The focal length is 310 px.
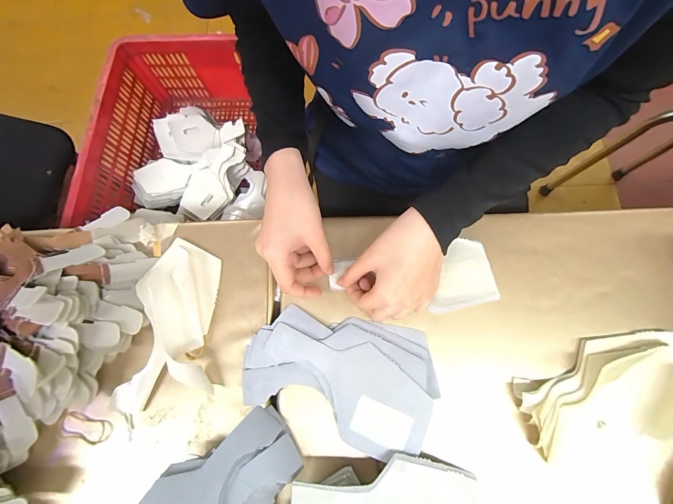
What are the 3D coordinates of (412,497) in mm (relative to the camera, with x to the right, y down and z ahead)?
(69, 222, 279)

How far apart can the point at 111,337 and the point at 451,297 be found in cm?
35.9

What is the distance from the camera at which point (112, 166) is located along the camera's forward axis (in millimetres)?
682

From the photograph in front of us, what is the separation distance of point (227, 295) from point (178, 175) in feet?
1.66

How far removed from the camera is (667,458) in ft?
0.98

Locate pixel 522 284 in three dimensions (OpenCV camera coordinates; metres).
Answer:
(0.204, 0.036, 0.339)

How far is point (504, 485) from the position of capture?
29.4 cm

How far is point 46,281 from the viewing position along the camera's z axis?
316mm

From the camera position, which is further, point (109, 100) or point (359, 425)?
point (109, 100)

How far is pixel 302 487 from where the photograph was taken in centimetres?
27.7

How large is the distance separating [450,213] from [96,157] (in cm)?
71.3

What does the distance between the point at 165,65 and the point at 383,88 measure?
0.73m

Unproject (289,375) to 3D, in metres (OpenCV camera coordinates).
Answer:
(-0.049, 0.129, 0.322)

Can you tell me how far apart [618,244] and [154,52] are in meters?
0.93

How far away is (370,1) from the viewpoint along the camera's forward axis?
20.6 centimetres

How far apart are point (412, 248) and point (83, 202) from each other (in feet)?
2.18

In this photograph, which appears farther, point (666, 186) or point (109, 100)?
point (666, 186)

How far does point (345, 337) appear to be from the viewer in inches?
12.94

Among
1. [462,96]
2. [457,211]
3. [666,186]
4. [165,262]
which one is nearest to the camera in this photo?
[462,96]

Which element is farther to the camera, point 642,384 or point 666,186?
point 666,186

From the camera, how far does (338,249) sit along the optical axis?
1.185 feet

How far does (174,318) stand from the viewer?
13.31 inches

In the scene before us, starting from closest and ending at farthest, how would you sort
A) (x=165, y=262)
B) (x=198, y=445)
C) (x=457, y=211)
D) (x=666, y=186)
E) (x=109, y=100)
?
(x=457, y=211) → (x=198, y=445) → (x=165, y=262) → (x=109, y=100) → (x=666, y=186)
